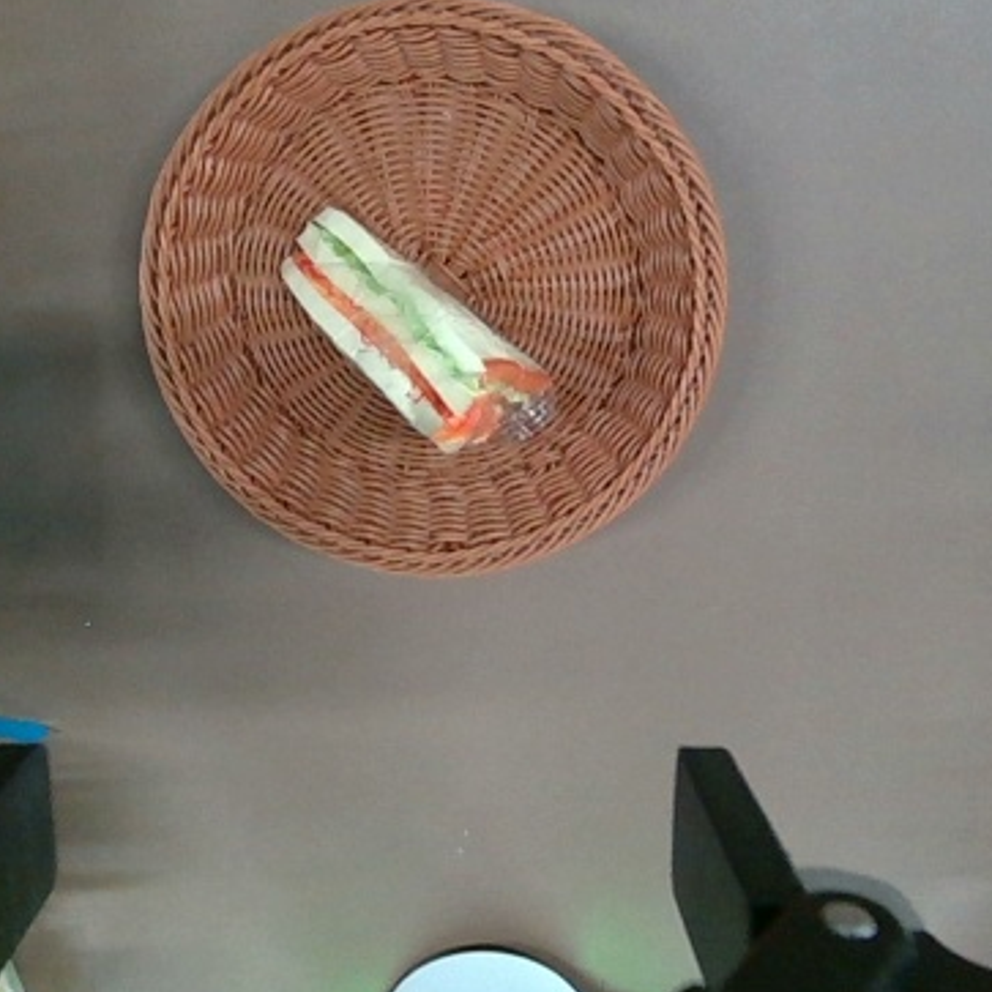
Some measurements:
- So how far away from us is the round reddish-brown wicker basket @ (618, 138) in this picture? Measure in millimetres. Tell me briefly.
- Approximately 518 millimeters.
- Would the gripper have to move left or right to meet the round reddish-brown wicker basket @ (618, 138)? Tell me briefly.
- Right, no doubt.
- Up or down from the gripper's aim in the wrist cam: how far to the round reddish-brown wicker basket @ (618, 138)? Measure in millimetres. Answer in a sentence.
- Moving 131 millimeters up aligns it.
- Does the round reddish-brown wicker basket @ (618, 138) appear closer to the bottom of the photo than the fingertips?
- No.
